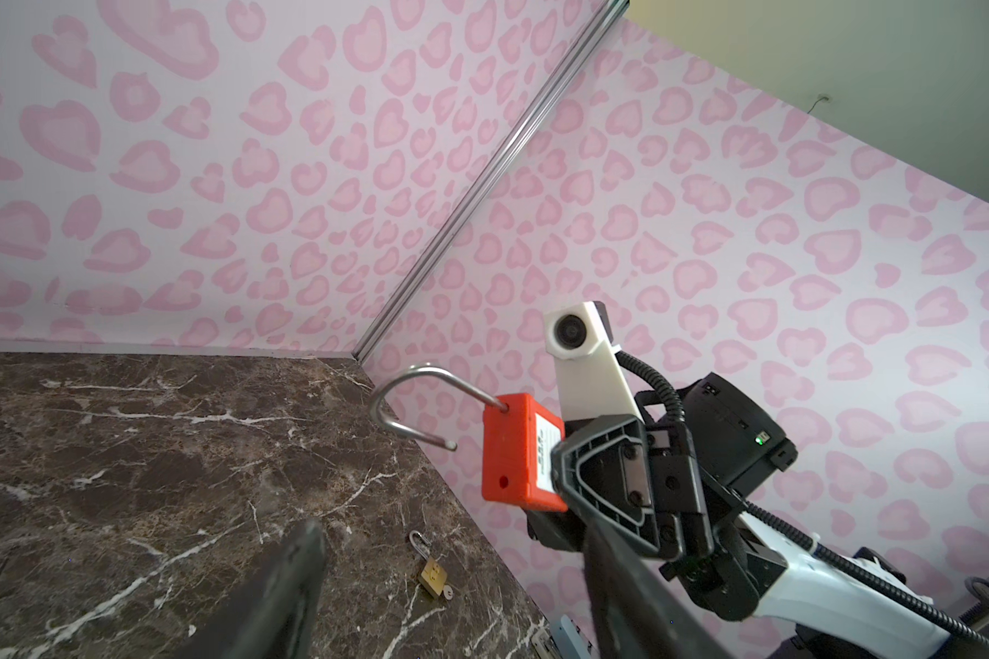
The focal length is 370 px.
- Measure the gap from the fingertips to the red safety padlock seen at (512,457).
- Around 5.4 cm to the red safety padlock seen at (512,457).
